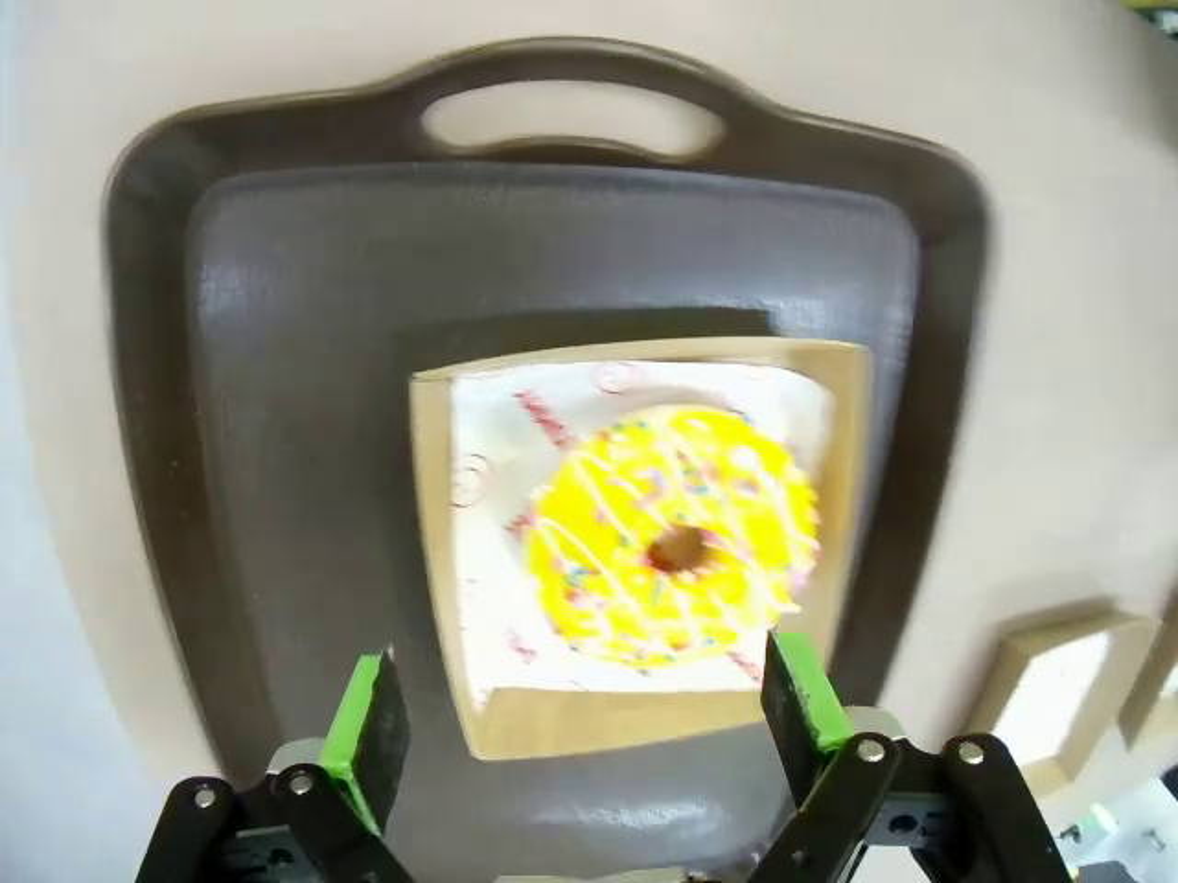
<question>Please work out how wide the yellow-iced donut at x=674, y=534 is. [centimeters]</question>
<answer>9.0 cm</answer>
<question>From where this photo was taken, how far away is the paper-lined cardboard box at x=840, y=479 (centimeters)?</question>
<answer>20.8 cm</answer>
